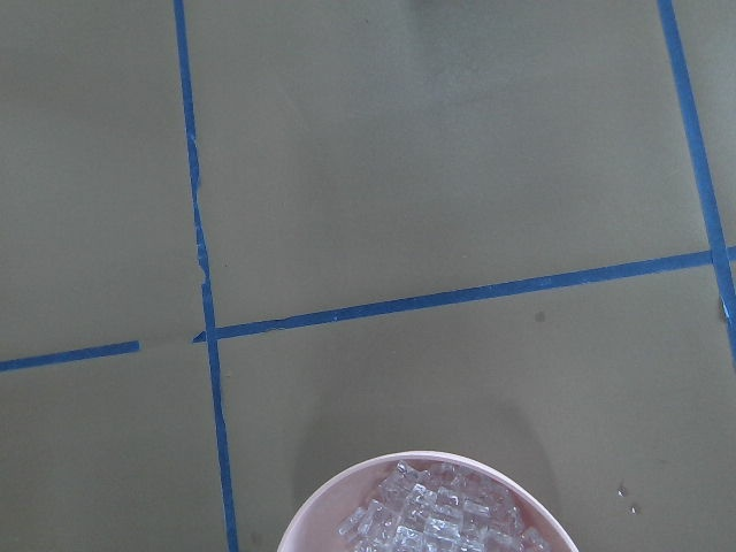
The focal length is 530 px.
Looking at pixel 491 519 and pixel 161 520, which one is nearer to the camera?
pixel 491 519

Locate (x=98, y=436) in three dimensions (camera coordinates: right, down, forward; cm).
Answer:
(-24.8, 14.9, 48.7)

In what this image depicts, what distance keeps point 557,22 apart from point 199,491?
0.489 meters

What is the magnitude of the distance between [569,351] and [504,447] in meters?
0.089

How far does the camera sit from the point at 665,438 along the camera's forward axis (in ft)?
1.251

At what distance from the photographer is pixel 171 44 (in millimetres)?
500

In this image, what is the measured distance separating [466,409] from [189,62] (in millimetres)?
396

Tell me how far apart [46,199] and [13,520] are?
30.8cm

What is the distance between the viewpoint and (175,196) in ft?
1.597

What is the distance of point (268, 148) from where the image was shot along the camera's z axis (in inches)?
18.47

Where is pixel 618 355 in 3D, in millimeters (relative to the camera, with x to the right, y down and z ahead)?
(184, 60, 393)

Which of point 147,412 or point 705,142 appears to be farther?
point 147,412

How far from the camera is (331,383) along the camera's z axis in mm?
440

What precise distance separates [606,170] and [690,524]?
262mm

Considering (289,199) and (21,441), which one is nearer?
(289,199)

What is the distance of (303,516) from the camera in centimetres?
33.8

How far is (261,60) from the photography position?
0.477 m

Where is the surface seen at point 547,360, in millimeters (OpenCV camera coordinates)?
(135, 65, 403)

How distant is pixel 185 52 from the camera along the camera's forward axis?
0.496 meters

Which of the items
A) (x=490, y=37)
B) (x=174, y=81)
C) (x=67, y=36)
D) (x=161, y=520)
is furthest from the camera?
(x=67, y=36)

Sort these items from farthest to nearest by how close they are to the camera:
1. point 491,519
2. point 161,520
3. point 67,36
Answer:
point 67,36, point 161,520, point 491,519

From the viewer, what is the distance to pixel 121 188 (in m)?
0.501

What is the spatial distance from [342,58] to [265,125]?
89 mm
